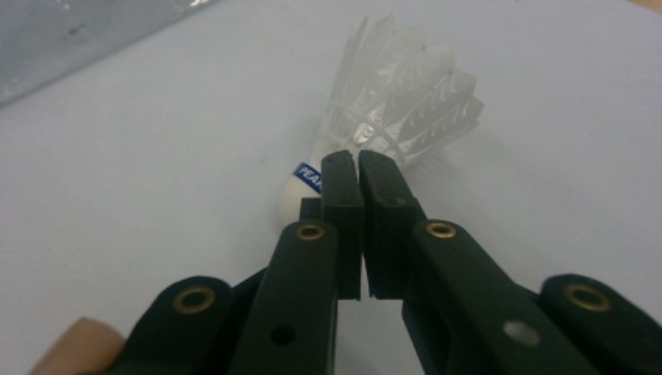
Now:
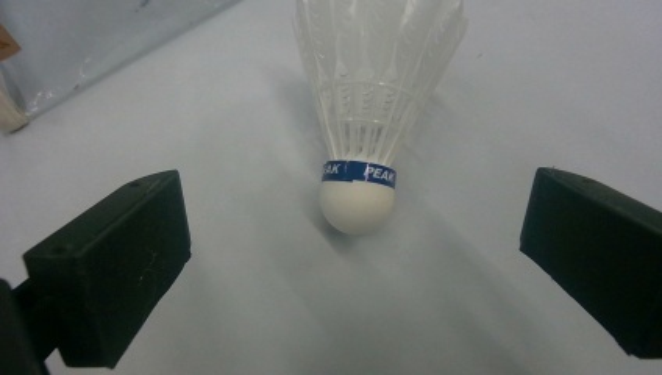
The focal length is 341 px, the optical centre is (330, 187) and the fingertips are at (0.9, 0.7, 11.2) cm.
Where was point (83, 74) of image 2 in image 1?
[8, 91]
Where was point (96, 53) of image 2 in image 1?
[21, 74]
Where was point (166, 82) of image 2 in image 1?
[88, 97]
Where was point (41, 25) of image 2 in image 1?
out of view
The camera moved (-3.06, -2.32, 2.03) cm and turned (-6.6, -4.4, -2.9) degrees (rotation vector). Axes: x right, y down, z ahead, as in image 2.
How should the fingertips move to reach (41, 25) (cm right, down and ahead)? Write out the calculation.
Same point in image 1: out of view, so can't triangulate
Estimated depth ≈ 18.1 cm
Right of the camera ≈ -15.5 cm
Down from the camera ≈ -8.7 cm
From the fingertips = (right, down, depth) - fingertips = (-15.5, -8.7, 18.1) - (0.9, 0.7, 11.2) = (-16.4, -9.4, 6.9) cm
Is that point where the fingertips would close? no
